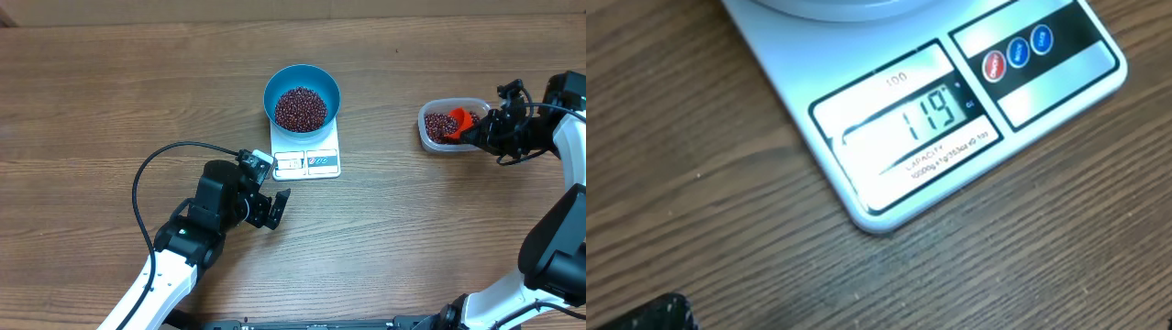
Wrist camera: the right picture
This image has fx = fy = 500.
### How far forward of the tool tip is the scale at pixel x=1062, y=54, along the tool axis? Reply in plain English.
For the fingertips to be even with the scale at pixel x=1062, y=54, the arm must advance 162 mm.

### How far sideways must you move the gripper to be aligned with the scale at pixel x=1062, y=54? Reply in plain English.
The lateral move that lines the hand up with the scale at pixel x=1062, y=54 is 58 mm right.

